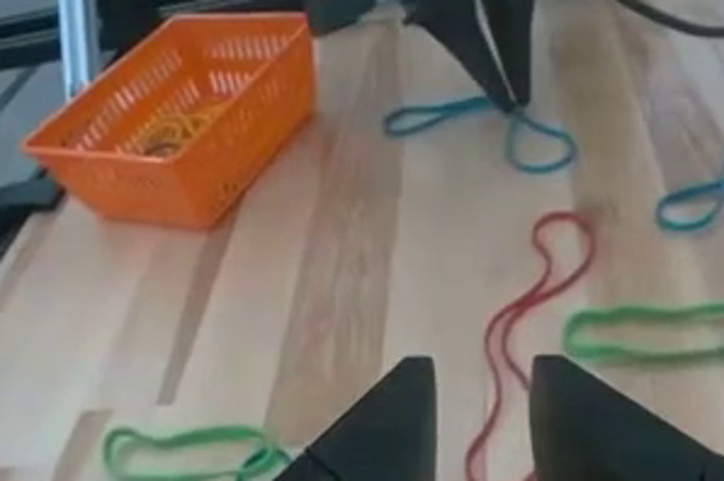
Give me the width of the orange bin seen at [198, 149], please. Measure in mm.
Somewhere near 159 millimeters.
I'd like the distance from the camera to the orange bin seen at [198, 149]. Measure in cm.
I'd say 39.7 centimeters.
